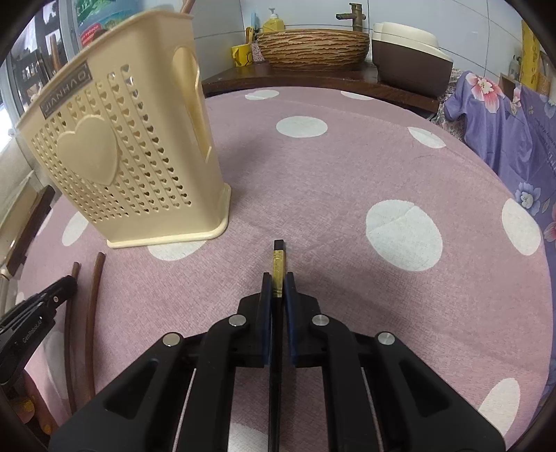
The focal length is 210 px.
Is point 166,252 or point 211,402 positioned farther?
point 166,252

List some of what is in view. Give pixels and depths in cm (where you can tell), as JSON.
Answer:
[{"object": "cooker", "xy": [410, 58]}, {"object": "gold band", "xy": [278, 264]}, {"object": "woven basin", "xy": [312, 45], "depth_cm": 42.9}]

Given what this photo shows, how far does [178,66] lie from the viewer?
8.1 centimetres

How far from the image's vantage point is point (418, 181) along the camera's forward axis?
181mm

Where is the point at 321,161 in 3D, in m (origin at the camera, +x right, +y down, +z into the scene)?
(0.046, -0.066, 0.211)

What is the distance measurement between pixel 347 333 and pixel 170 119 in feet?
0.399

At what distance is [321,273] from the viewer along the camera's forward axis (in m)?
0.135

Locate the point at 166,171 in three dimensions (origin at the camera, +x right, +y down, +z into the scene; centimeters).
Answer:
(-6.4, -3.1, 11.1)

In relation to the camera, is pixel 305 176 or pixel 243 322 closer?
pixel 243 322

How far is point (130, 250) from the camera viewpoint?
0.530 feet

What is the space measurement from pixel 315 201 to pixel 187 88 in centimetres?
12.9

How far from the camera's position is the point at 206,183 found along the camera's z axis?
0.439 ft

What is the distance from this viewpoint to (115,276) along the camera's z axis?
0.145 meters

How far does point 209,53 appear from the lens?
61.5 cm

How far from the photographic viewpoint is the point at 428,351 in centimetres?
8.9

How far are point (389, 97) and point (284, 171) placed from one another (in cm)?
46.6

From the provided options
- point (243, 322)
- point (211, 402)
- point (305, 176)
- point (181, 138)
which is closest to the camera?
point (211, 402)

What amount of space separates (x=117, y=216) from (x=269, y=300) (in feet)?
0.451
